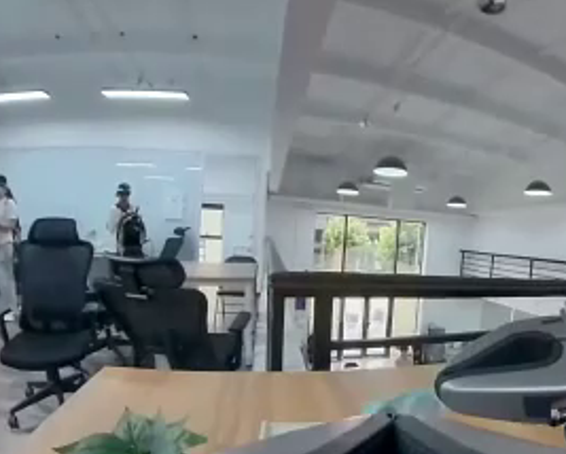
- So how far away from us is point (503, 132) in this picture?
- approximately 4.9 metres
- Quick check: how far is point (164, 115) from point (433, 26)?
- approximately 4.3 metres
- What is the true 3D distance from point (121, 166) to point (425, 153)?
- approximately 5.6 metres
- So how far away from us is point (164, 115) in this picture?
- approximately 5.5 metres
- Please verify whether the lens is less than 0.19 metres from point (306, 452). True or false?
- true
